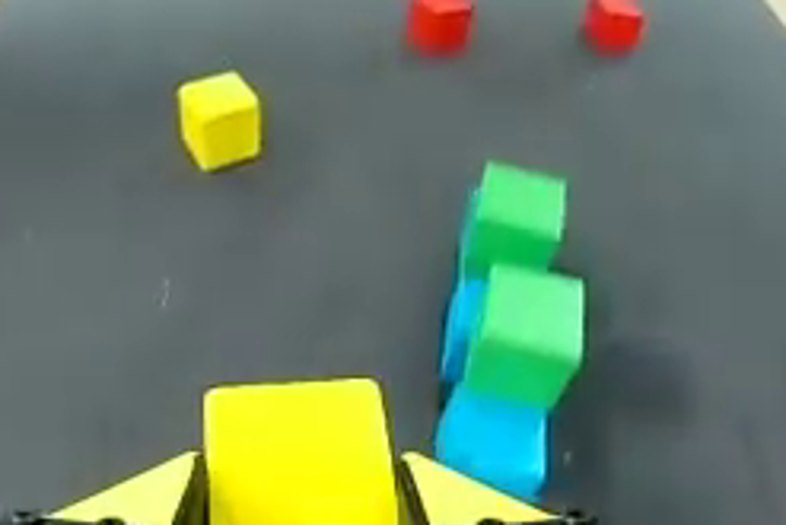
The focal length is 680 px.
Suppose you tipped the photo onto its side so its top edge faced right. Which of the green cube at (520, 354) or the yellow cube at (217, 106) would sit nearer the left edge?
the green cube

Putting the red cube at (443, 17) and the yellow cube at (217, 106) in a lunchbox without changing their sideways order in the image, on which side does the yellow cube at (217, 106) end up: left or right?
left

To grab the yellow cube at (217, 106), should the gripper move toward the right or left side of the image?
left

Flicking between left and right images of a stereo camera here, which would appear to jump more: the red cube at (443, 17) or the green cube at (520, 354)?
the green cube

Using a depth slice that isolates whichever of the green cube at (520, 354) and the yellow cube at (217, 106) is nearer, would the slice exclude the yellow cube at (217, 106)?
yes

